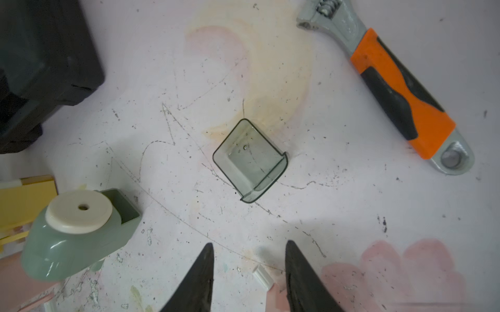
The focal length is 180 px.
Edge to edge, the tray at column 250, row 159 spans 6.8cm.
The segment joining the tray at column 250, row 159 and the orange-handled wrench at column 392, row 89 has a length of 12.9cm.
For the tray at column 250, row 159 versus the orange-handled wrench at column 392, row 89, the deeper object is the tray.
